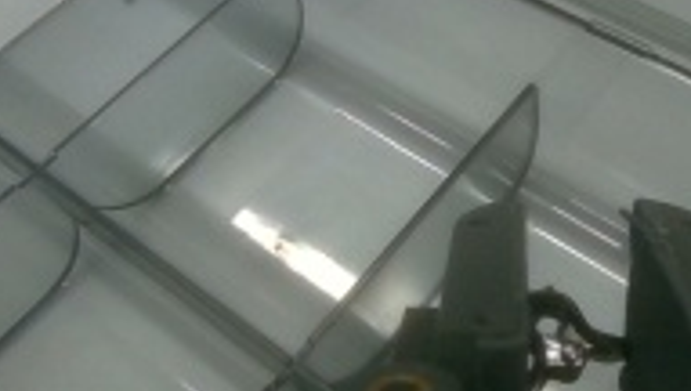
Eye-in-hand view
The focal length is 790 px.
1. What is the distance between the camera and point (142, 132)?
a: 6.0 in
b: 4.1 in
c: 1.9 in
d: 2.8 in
a
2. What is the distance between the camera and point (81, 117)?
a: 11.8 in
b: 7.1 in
b
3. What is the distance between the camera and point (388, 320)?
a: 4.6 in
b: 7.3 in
a
